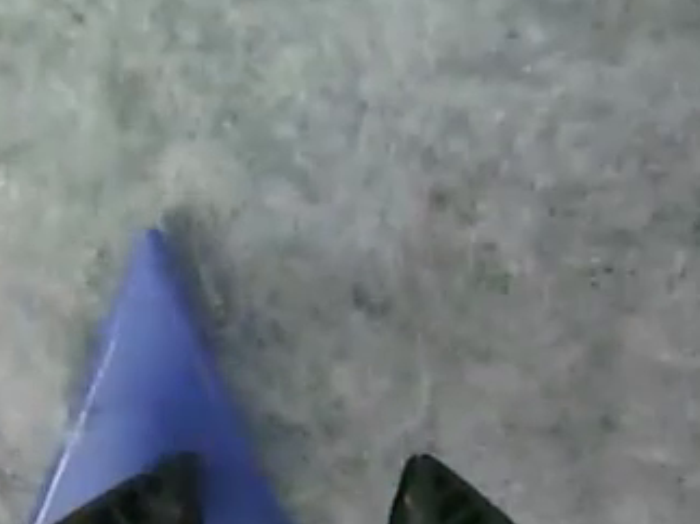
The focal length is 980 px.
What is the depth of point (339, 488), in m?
0.131
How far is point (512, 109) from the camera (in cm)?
12.1
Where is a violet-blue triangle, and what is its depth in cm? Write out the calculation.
Position in the image: (161, 410)
Edges: (53, 476), (234, 396)
Span in the image = √((234 - 53)² + (476 - 396)²) = 198 px
True span ≈ 2.4 cm
Distance = focal length · true span / span in the image = 980 · 2.4 / 198 = 11.9 cm
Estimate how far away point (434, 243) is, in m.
0.125
